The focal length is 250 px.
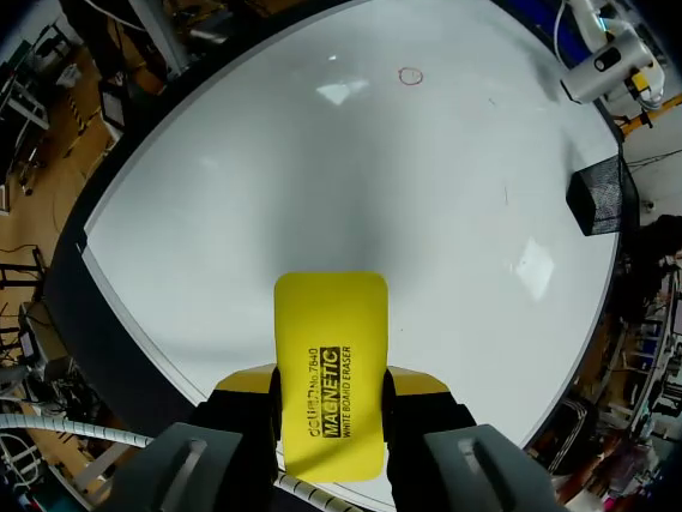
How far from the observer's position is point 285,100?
0.200 meters

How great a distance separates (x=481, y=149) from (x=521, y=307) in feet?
0.550

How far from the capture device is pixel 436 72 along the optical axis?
8.66 inches

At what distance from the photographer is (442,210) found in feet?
0.673

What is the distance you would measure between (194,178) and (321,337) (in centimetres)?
18.2

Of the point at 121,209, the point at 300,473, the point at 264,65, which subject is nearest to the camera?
the point at 300,473

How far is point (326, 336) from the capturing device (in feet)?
0.306

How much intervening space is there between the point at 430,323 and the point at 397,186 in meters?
0.117

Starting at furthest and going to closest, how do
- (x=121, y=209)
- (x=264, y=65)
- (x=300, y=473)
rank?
1. (x=264, y=65)
2. (x=121, y=209)
3. (x=300, y=473)

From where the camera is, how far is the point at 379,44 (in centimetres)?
21.6

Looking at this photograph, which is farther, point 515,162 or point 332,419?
point 515,162

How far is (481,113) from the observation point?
0.221 meters

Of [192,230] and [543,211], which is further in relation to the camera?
[543,211]

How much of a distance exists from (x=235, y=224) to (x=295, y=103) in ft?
0.406

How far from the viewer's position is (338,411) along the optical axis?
8.6 centimetres

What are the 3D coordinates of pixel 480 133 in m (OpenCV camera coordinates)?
(0.149, -0.130, 0.218)

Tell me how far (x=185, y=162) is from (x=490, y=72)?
388mm

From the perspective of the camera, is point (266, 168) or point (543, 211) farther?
point (543, 211)

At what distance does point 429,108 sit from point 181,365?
33.7 centimetres

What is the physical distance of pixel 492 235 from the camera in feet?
0.686

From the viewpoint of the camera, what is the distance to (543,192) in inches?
8.76

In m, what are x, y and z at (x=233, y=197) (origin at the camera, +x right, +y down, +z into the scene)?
(-0.087, -0.048, 0.189)

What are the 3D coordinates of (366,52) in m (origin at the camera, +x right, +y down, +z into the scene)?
(0.030, -0.227, 0.213)
